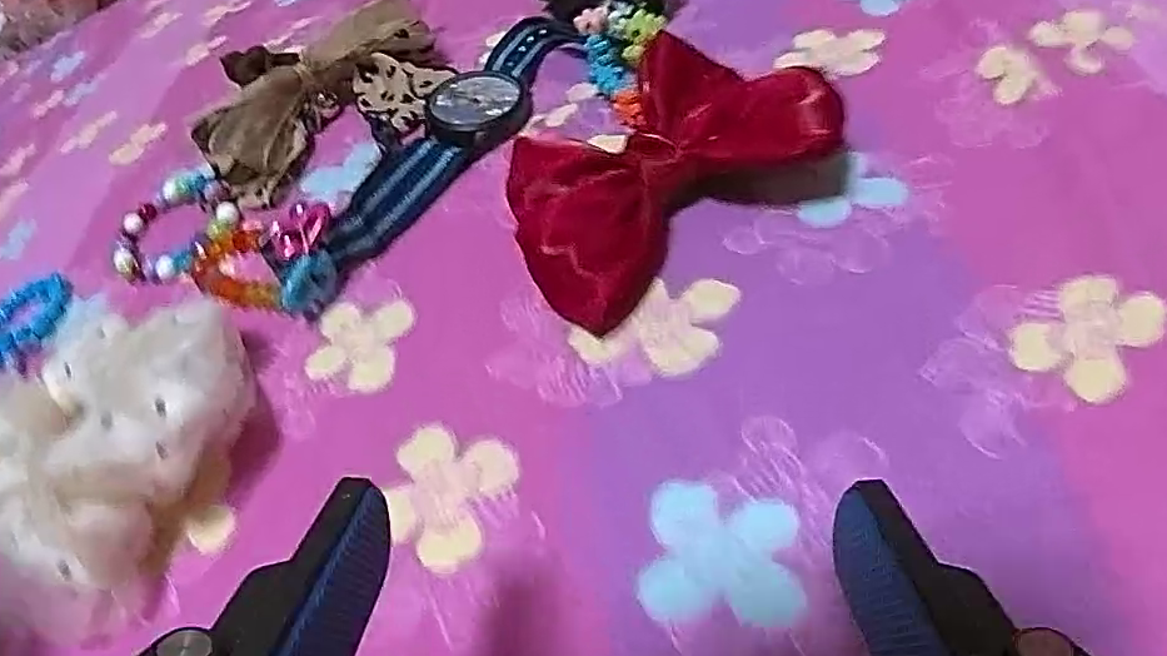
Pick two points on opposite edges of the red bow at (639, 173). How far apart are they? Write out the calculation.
Actual size ~ 9.3 cm
Edge pixels: (528, 263), (763, 75)
Size in the image = sqrt((763 - 528)**2 + (263 - 75)**2) = 301 px
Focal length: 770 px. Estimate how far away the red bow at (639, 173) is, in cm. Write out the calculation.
Distance from the camera = focal length * actual size / size in the image = 770 * 9.3 / 301 = 23.8 cm
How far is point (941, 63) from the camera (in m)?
0.260
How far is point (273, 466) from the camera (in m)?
0.203
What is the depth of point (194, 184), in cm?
30.9
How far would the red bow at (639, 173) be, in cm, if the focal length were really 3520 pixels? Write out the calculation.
Distance from the camera = focal length * actual size / size in the image = 3520 * 9.3 / 301 = 108.8 cm
